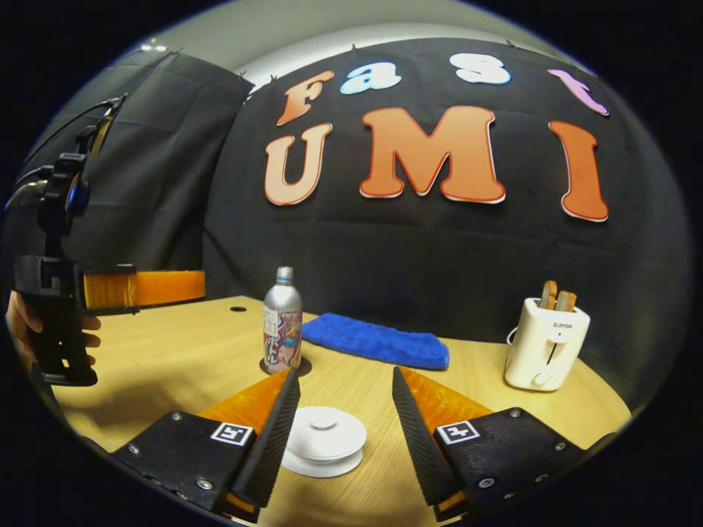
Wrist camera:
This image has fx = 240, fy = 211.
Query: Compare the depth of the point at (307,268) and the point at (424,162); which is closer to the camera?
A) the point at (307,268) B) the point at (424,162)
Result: B
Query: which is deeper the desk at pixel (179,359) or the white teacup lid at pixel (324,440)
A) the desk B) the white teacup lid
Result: A
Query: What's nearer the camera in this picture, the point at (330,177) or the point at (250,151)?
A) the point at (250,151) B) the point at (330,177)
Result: B
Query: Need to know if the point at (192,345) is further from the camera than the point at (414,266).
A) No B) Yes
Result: A
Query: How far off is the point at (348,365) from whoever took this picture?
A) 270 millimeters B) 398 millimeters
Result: B
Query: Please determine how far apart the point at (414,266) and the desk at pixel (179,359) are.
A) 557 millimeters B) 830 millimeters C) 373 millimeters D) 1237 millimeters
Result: A
